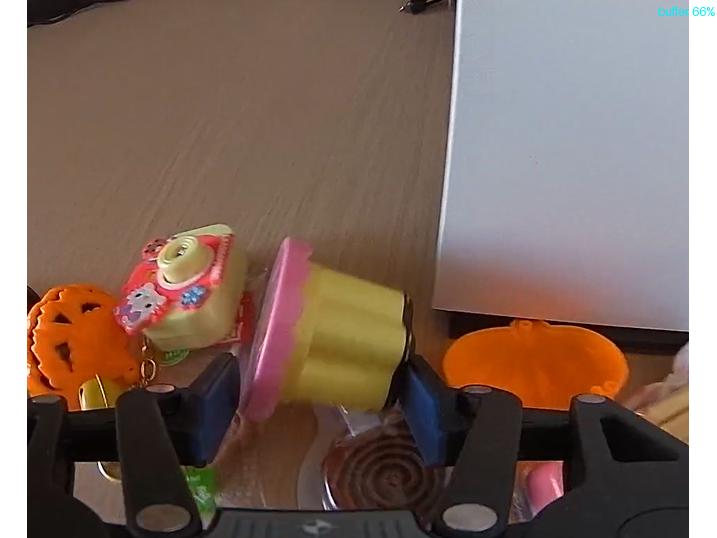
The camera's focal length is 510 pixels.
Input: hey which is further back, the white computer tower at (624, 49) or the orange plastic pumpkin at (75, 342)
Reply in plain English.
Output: The orange plastic pumpkin is further.
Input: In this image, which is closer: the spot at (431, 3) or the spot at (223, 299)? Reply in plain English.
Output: That's the spot at (223, 299).
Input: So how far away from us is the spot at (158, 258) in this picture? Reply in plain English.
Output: About 19.7 centimeters.
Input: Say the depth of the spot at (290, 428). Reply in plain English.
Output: About 18.1 centimeters from the camera.
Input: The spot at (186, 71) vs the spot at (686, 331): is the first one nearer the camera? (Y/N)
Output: N.
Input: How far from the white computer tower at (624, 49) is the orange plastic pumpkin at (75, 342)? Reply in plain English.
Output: They're about 20.5 centimeters apart.
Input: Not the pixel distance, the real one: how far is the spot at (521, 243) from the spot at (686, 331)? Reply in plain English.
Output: My estimate is 8.3 centimeters.
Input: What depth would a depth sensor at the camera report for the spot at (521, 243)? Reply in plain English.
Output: Depth: 16.5 centimeters.
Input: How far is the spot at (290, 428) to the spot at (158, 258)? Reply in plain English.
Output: About 8.3 centimeters apart.
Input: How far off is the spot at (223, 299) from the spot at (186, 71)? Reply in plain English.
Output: Roughly 25.4 centimeters.
